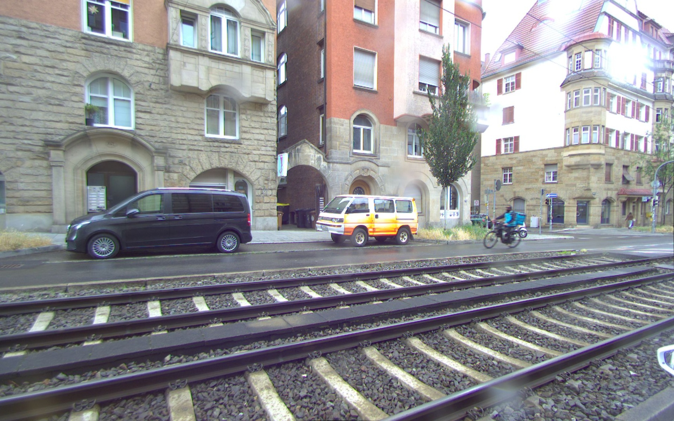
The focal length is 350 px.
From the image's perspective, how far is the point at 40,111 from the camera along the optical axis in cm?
1189

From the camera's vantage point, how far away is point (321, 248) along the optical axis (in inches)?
468

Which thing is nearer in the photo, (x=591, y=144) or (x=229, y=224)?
(x=229, y=224)

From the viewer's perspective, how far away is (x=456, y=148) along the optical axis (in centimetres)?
1628

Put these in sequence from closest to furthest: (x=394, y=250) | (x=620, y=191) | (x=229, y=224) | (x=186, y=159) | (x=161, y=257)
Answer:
(x=161, y=257), (x=229, y=224), (x=394, y=250), (x=186, y=159), (x=620, y=191)

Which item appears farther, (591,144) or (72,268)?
(591,144)

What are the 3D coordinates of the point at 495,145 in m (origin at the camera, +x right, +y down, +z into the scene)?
(17.78, -7.47, 39.53)

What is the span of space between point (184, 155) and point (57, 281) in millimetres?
6175

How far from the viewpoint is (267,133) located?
52.6 ft

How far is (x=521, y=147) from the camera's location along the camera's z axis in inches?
1454

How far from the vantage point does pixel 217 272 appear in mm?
10316

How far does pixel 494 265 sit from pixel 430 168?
26.7ft

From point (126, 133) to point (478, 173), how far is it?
37.7 metres

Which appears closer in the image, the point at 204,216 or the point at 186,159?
the point at 204,216

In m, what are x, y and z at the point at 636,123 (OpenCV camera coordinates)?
(31.53, -9.16, 36.74)

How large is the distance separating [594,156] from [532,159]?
5.52 m

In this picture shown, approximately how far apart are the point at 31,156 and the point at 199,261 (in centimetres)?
835

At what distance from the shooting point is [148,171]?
1363 cm

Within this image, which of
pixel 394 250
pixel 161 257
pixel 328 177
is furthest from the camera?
pixel 328 177

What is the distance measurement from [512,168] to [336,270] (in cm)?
3572

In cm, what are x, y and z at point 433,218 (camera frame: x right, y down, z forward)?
(596, 32, 2184)

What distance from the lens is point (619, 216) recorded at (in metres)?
35.8

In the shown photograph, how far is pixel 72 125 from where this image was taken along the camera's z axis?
12328 mm
